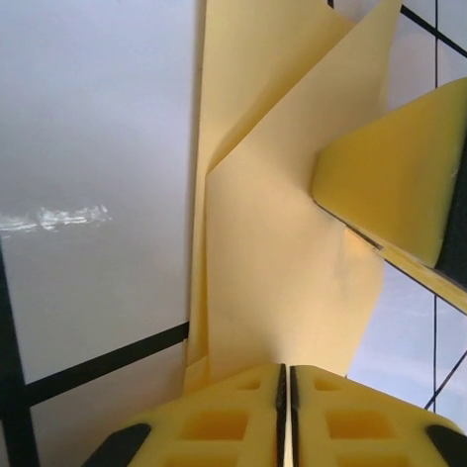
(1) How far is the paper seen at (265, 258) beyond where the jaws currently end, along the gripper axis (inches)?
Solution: 0.9
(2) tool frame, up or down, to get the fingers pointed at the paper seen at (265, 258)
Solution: up
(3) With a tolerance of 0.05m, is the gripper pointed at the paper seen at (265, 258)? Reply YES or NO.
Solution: YES.
